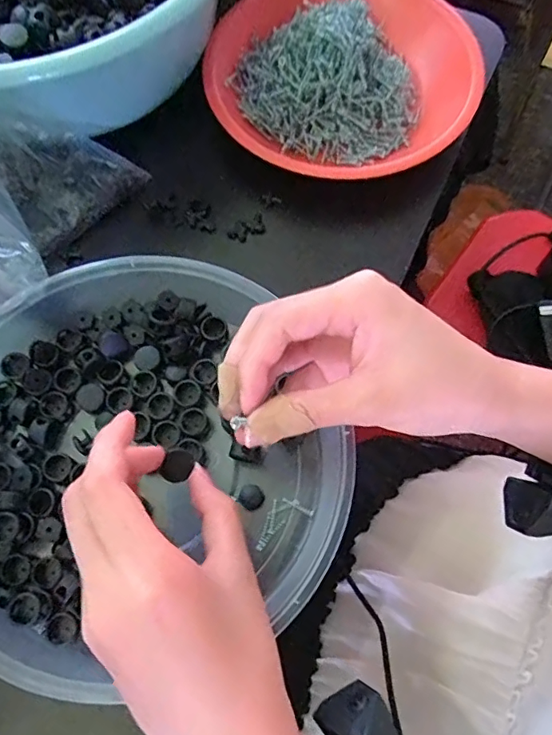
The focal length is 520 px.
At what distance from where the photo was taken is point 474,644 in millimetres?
330

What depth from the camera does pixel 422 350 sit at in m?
0.221

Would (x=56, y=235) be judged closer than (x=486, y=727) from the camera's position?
No

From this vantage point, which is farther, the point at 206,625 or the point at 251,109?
the point at 251,109

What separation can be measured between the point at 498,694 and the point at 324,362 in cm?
23.1

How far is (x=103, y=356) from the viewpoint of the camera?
0.320m

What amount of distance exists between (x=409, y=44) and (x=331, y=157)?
0.116 meters

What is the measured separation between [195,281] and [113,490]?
166 millimetres

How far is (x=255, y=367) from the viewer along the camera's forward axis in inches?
8.56

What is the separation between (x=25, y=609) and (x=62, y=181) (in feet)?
0.892

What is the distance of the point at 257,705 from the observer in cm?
18.6

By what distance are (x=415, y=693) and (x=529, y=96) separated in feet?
5.064

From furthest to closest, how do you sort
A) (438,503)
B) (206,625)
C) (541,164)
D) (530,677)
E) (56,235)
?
(541,164), (438,503), (56,235), (530,677), (206,625)

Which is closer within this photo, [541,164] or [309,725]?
[309,725]

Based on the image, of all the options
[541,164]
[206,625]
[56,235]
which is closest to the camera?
[206,625]

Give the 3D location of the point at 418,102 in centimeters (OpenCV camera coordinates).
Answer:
(10.5, -19.5, 39.9)

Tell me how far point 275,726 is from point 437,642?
8.81 inches

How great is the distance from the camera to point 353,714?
0.799ft

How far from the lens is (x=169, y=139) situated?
16.14 inches

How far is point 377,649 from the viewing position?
16.30 inches

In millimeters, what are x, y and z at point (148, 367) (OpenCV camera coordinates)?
(-79, 1, 319)

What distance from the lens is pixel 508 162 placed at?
148.5cm

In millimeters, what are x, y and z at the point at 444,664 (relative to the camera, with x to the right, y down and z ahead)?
(120, 211, 352)
